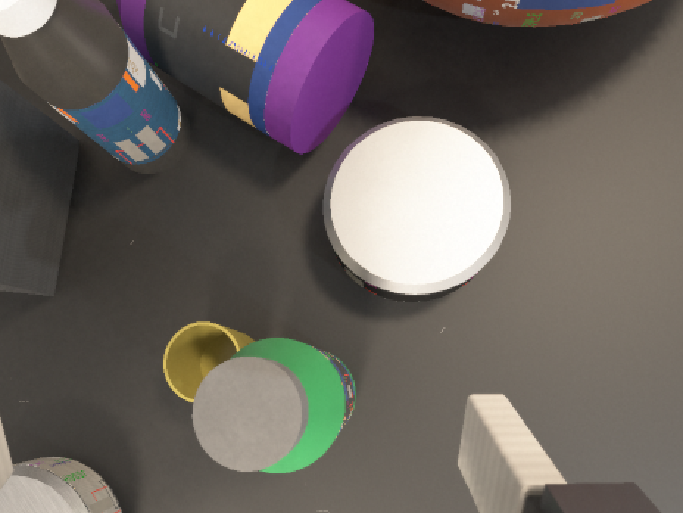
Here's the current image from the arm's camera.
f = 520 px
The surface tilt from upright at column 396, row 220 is 90 deg.
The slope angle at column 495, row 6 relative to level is 75 deg.
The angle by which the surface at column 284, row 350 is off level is 70 deg.
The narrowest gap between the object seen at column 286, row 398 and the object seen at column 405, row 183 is 3.7 cm.
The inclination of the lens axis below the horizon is 77 deg.
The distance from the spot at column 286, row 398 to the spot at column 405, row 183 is 13.9 cm.
